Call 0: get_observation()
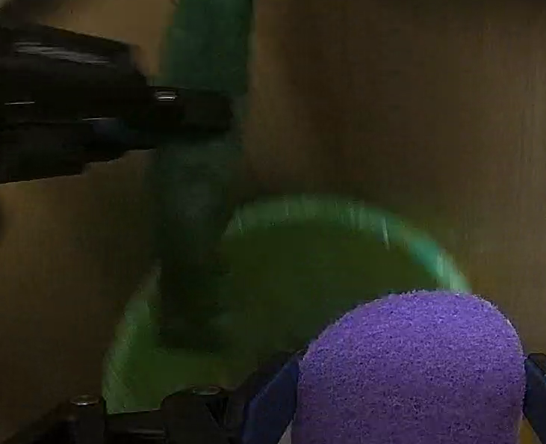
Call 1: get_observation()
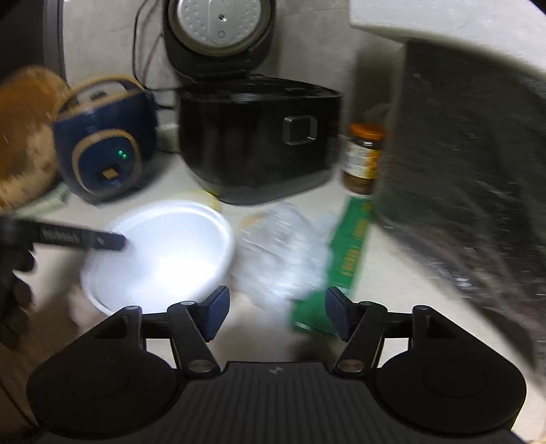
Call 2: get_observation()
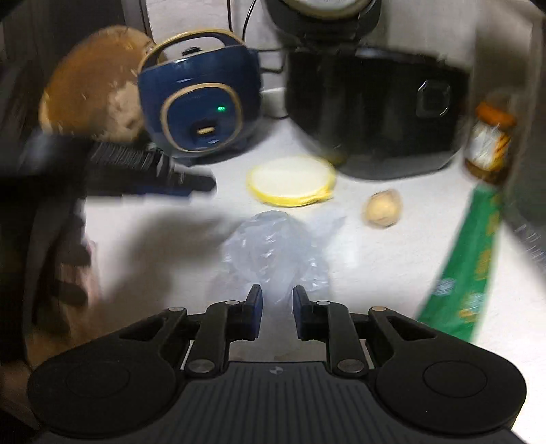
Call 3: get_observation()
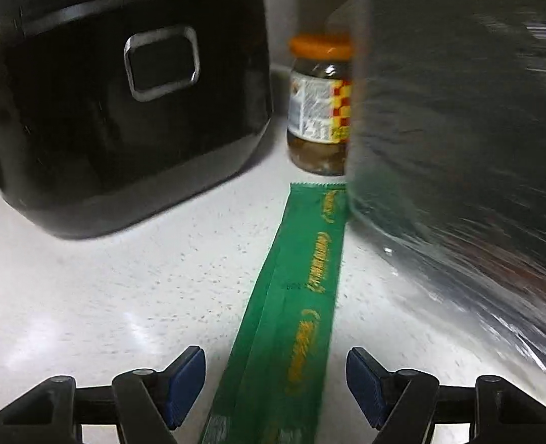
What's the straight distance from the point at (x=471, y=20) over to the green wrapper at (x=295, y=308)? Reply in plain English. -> It comes to 16.2 cm.
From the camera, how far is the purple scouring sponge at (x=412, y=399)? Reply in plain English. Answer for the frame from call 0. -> Close to 11.3 cm.
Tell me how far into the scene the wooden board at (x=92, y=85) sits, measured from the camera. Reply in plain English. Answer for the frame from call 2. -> Roughly 39.1 cm from the viewpoint.
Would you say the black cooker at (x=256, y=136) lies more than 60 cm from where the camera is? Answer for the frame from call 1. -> No
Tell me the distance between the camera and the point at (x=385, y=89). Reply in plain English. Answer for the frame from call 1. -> I'd estimate 39.7 cm.
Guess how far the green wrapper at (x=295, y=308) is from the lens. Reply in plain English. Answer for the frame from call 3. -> About 19.7 cm.
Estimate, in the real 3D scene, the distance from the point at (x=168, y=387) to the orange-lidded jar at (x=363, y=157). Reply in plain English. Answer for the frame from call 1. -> I'd say 41.7 cm.
